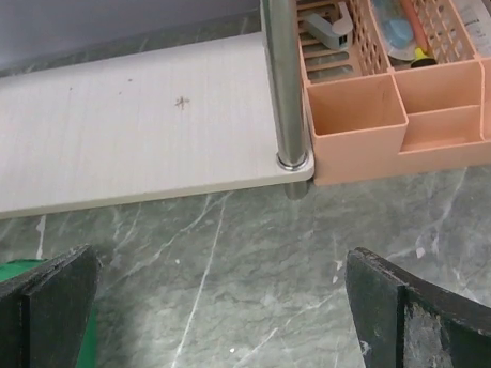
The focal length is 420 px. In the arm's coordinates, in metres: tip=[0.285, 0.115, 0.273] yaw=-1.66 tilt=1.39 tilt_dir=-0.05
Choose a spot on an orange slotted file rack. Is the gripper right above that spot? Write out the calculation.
Orange slotted file rack: pixel (422, 89)
Spot straight below the gripper: (293, 362)
Offset right in the picture: about 0.142 m
Offset up in the picture: about 0.237 m
Picture right, in the arm's axes = (cos(yaw), sin(yaw)) = (cos(-1.66), sin(-1.66)) = (-0.089, -0.996)
Picture up, in the arm's axes = (-sin(yaw), cos(yaw)) = (0.996, -0.089)
Move = offset right * picture right + offset up * picture up = 0.142 * (-0.089, -0.996) + 0.237 * (0.996, -0.089) = (0.223, -0.163) m
New position = tip + move = (0.285, 0.115) + (0.223, -0.163) = (0.508, -0.048) m
Length of the move = sqrt(0.223^2 + (-0.163)^2) = 0.276 m
Lined up (within 0.02 m)? 0.276 >= 0.02, so no
